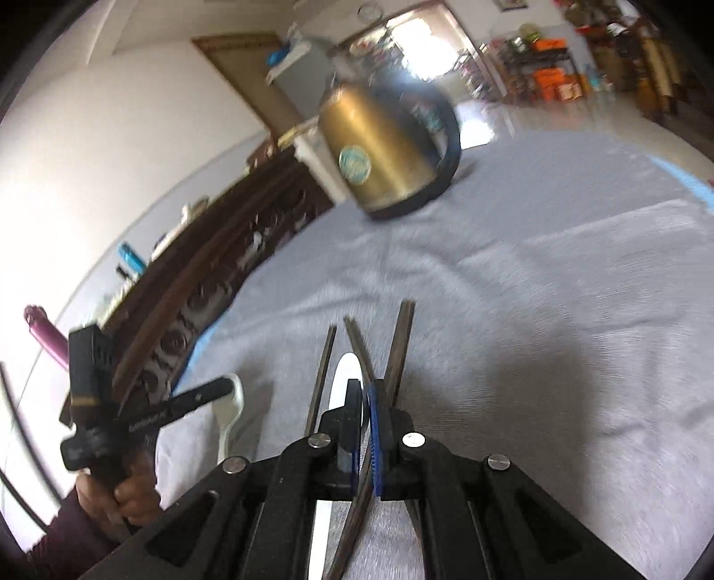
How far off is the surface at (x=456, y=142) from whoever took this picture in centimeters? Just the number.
28.7
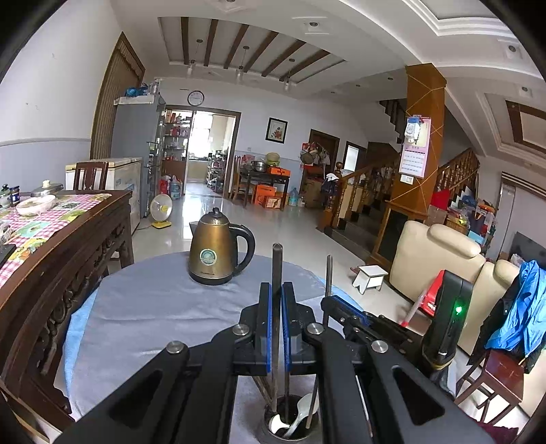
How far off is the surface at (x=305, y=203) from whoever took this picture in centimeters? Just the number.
518.5
